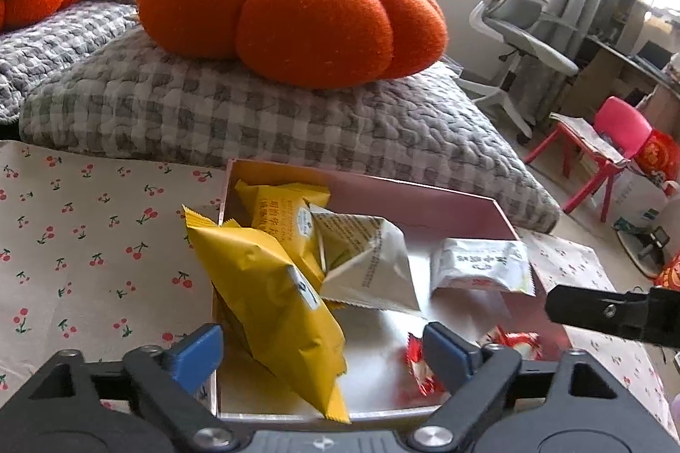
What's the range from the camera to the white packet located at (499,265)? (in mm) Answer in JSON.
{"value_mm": 275}
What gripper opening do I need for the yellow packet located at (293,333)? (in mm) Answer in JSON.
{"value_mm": 39}
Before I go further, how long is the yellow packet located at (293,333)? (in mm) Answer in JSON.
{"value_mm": 108}
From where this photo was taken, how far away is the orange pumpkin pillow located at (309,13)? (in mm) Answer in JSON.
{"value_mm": 265}
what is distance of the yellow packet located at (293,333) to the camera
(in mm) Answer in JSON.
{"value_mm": 168}
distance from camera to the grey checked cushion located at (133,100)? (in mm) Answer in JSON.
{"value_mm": 289}
